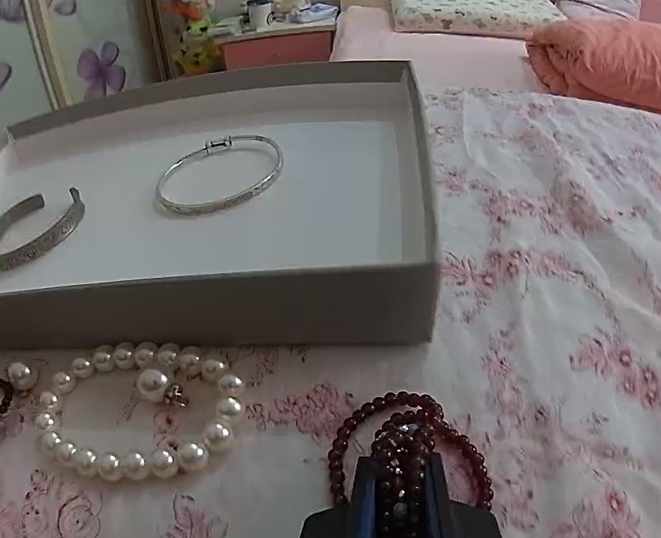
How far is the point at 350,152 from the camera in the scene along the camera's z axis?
0.257 m

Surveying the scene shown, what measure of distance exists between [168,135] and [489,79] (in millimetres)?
1108

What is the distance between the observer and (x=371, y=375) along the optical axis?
14.8 centimetres

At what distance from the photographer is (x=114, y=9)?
164.5cm

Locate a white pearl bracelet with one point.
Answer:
[138, 423]

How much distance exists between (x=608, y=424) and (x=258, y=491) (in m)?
0.108

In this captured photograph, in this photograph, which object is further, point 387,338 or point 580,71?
point 580,71

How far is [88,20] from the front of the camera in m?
1.477

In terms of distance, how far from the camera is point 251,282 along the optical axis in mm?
138

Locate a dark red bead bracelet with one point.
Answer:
(400, 460)

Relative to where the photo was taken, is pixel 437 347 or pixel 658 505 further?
pixel 437 347

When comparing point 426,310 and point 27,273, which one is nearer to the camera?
point 426,310

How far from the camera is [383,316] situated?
0.477ft

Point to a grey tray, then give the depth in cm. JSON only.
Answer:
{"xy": [168, 313], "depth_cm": 15.0}

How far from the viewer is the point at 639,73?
84.0 centimetres

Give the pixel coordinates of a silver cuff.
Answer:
[34,230]

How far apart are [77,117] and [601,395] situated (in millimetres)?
377

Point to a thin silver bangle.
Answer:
(218, 176)

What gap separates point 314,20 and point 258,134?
1.743 metres

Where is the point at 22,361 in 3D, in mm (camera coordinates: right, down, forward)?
(-133, 32, 170)

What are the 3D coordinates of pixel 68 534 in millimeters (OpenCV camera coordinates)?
(-85, 76, 114)

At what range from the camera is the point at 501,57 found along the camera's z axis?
131.4 centimetres
